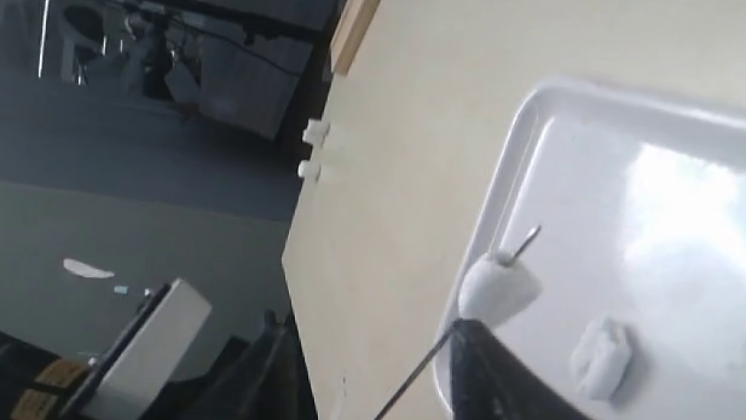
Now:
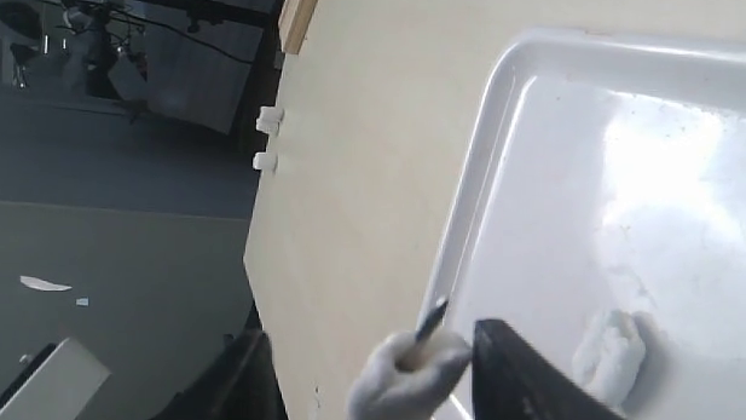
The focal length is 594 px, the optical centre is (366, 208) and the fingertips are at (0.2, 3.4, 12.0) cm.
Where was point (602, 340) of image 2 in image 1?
[596, 343]
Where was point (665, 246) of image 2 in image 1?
[654, 268]
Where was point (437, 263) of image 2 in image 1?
[459, 276]
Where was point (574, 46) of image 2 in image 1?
[588, 95]
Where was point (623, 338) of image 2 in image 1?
[612, 342]
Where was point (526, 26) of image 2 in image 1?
[550, 72]
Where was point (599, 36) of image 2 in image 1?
[608, 90]
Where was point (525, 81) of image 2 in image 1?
[546, 121]
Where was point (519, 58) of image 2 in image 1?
[541, 101]
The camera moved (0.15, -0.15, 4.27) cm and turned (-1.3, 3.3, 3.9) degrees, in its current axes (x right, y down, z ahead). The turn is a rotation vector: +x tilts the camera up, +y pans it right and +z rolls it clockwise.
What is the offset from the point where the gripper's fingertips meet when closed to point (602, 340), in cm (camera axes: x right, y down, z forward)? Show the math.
Match in image 1: (596, 343)
Lens distortion: small
Corrected for the turn = (596, 343) rotated by (1.3, -3.3, -3.9) degrees = (564, 312)
Parallax in x = 564 − 602 = -38 px
Pixels from centre = 564 − 366 = 198 px
Depth = (focal length × move right − pixels from centre × move ahead) / parallax = (594 × 0.15 − 198 × 4.27) / (-38) = (89.1 − 845.46) / (-38) = -756.36 / (-38) = 19.9 cm
Right of the camera = (x − centre x) × depth / focal length = (602 − 366) × 19.9 / 594 = 7.9 cm
Down from the camera = (y − centre y) × depth / focal length = (340 − 208) × 19.9 / 594 = 4.4 cm
From the fingertips = (right, down, depth) − fingertips = (7.9, 4.4, 19.9) − (0.2, 3.4, 12.0) = (7.7, 1.0, 7.9) cm
Between the fingers? no
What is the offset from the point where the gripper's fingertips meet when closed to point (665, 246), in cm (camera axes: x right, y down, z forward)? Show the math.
Match in image 1: (654, 268)
Lens distortion: small
Corrected for the turn = (654, 268) rotated by (1.3, -3.3, -3.9) degrees = (615, 235)
Parallax in x = 615 − 665 = -50 px
Pixels from centre = 615 − 366 = 249 px
Depth = (focal length × move right − pixels from centre × move ahead) / parallax = (594 × 0.15 − 249 × 4.27) / (-50) = (89.1 − 1063.23) / (-50) = -974.13 / (-50) = 19.5 cm
Right of the camera = (x − centre x) × depth / focal length = (665 − 366) × 19.5 / 594 = 9.8 cm
Down from the camera = (y − centre y) × depth / focal length = (246 − 208) × 19.5 / 594 = 1.2 cm
From the fingertips = (right, down, depth) − fingertips = (9.8, 1.2, 19.5) − (0.2, 3.4, 12.0) = (9.6, -2.2, 7.5) cm
Between the fingers? no
